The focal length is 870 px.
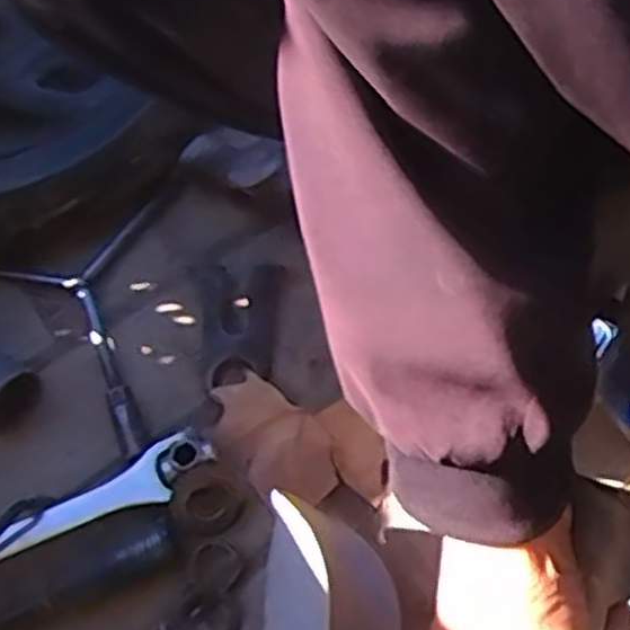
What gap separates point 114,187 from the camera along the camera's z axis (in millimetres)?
612

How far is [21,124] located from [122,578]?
12.68 inches

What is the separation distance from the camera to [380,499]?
54.8 centimetres

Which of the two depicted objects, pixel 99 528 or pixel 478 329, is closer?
pixel 478 329

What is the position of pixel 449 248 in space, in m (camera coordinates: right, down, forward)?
(0.041, -0.020, 0.263)

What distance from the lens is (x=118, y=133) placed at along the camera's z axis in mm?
605

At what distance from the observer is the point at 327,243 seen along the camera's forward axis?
0.293 metres

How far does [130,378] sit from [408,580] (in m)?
0.224

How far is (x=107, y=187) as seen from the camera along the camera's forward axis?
0.610 metres

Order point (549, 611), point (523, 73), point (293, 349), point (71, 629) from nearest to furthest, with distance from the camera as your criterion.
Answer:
point (523, 73), point (549, 611), point (71, 629), point (293, 349)

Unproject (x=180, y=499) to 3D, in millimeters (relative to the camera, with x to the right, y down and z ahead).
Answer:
(-79, 109, 536)

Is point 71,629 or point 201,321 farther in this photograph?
point 201,321

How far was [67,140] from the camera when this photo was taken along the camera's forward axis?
0.606 metres

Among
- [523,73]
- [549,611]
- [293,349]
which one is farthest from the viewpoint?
[293,349]

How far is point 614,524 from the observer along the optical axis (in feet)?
1.229

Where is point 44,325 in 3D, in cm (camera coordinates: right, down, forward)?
(-18.6, 0.6, 61.5)

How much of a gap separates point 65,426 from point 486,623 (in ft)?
1.128

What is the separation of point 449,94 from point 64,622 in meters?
0.406

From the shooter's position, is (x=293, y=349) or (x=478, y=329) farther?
(x=293, y=349)

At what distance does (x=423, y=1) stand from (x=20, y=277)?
45.5cm

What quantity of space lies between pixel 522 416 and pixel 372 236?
80mm

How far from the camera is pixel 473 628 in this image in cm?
34.8

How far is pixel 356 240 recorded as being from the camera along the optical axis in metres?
0.284
